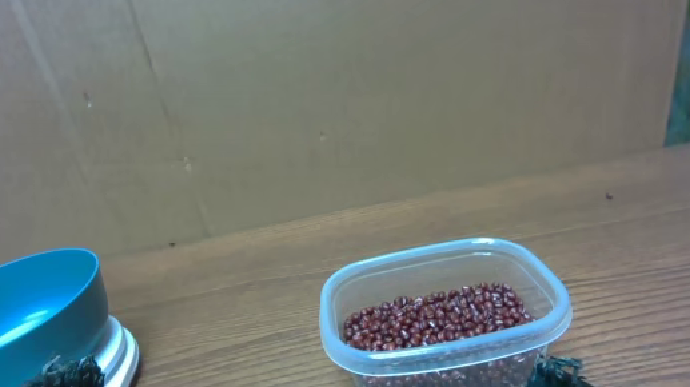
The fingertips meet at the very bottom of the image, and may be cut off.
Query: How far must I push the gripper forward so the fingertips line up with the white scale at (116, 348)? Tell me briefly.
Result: 22.4 centimetres or so.
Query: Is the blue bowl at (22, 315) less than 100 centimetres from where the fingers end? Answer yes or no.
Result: Yes
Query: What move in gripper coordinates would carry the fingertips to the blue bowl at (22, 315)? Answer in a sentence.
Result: The TCP reaches the blue bowl at (22, 315) after a tool-frame translation of 29.0 centimetres to the left, 18.4 centimetres down and 27.2 centimetres forward.
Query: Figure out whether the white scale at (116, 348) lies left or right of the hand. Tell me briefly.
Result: Should be left.
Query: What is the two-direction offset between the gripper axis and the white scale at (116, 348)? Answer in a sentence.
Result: Move the gripper 17.6 centimetres to the left and 18.4 centimetres down.
